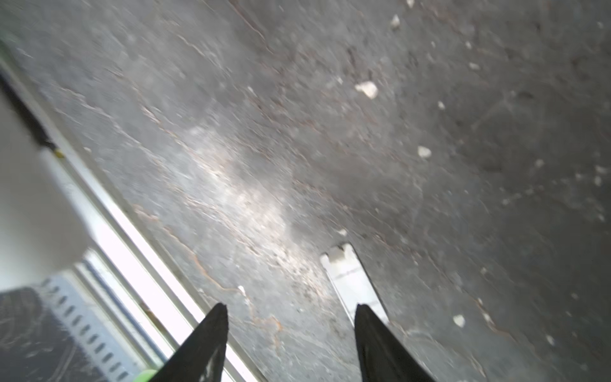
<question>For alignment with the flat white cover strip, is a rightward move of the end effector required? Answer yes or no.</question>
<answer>Yes.</answer>
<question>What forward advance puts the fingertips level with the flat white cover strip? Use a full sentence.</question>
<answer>To be level with the flat white cover strip, the gripper must still advance 5.0 centimetres.</answer>
